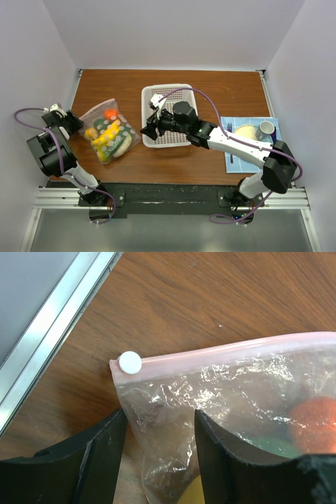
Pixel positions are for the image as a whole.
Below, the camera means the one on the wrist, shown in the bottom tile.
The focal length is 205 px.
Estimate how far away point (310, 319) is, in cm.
23.6
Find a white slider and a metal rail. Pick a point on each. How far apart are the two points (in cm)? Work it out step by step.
White slider: at (129, 362), depth ≈ 13.7 cm
Metal rail: at (48, 341), depth ≈ 13.7 cm
Gap across the image ≈ 5.7 cm
Depth gap = 13.7 − 13.7 = 0.0 cm
Total distance = √(gap across the image² + depth gap²) = √(5.7² + 0.0²) = 5.7 cm
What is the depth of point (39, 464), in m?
0.049
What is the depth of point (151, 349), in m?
0.165
